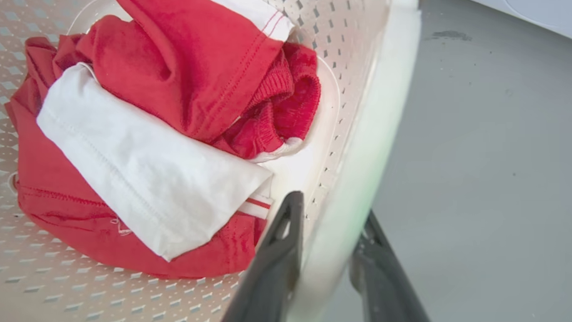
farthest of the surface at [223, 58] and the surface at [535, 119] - the surface at [535, 119]
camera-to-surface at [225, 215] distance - 22.6 cm
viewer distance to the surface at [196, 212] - 22.2 cm
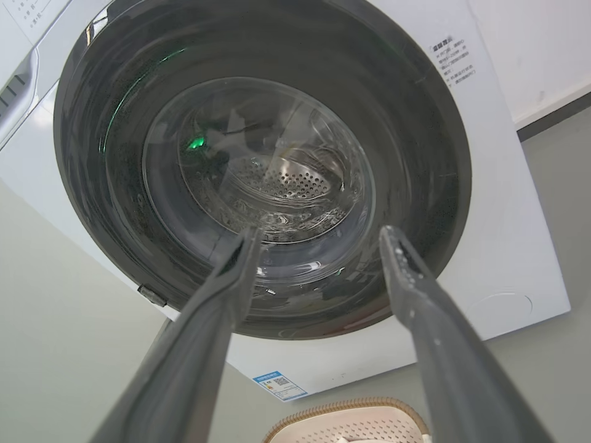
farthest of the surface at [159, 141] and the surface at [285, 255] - the surface at [285, 255]
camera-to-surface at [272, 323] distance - 49.0 cm
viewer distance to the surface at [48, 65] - 36.8 cm
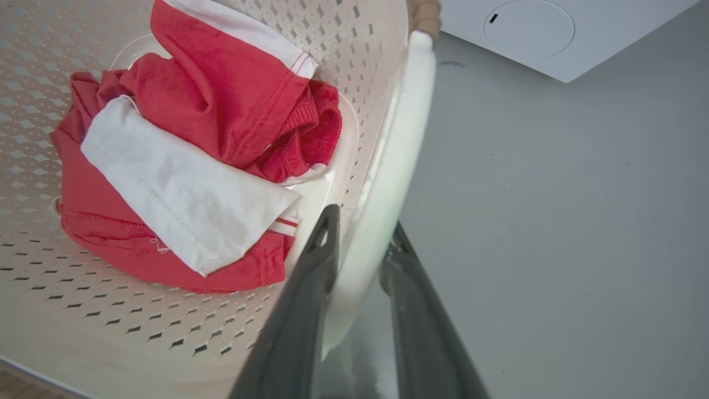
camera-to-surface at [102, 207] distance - 19.8 cm
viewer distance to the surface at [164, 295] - 19.2 cm
